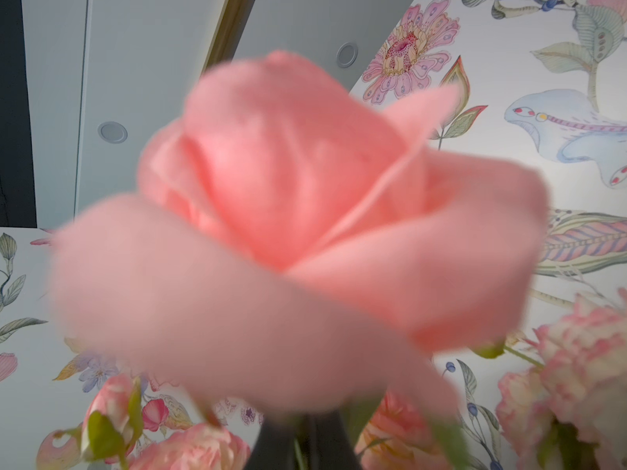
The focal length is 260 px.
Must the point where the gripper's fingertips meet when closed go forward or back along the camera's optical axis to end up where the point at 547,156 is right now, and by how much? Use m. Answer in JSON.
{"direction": "forward", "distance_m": 0.220}

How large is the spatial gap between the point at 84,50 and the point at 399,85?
52.40 inches

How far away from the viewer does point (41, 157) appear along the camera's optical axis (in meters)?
1.35

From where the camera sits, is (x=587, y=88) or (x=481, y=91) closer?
(x=587, y=88)

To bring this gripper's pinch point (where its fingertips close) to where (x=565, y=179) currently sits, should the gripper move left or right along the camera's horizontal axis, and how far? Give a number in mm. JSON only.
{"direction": "right", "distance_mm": 282}

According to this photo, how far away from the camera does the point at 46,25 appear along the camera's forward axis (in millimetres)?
917

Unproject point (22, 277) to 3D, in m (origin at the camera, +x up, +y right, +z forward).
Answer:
(-0.070, -0.517, 0.435)

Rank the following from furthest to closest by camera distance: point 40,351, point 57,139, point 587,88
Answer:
point 57,139 > point 40,351 > point 587,88

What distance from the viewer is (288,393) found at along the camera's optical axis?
0.250ft

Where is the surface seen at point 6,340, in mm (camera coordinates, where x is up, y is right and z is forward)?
(-155, -481, 385)

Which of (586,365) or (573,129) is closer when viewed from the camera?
(586,365)

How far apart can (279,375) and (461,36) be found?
1.627 ft

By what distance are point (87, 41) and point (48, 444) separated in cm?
132.6

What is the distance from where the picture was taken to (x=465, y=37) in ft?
1.26

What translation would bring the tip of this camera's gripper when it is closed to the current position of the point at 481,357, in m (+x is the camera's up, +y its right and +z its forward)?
(-0.098, 0.218, 0.258)

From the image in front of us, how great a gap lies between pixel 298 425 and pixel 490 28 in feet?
1.61

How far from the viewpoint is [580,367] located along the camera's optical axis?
12.8 centimetres

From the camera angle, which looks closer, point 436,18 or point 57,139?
point 436,18

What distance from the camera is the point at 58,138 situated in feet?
4.23

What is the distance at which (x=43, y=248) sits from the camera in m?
0.48

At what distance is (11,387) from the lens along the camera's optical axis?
365mm

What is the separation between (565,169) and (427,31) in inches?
11.14

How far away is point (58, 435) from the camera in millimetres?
370

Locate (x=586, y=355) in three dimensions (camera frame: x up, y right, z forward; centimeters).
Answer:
(-4.9, 11.9, 12.5)

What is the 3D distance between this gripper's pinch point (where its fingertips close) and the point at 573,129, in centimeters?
38.8

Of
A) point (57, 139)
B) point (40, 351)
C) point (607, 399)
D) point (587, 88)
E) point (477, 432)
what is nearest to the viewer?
point (607, 399)

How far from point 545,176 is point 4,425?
0.76 m
